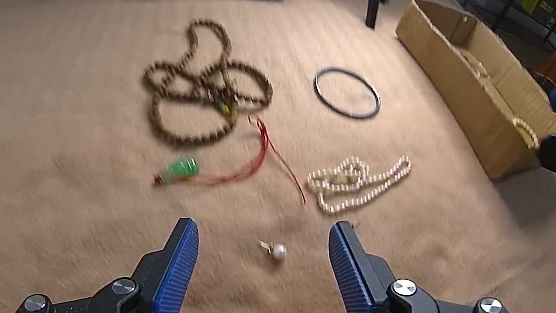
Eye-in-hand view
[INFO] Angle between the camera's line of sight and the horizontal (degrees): 53
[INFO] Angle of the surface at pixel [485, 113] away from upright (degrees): 12
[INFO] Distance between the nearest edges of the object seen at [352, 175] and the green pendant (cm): 8.1
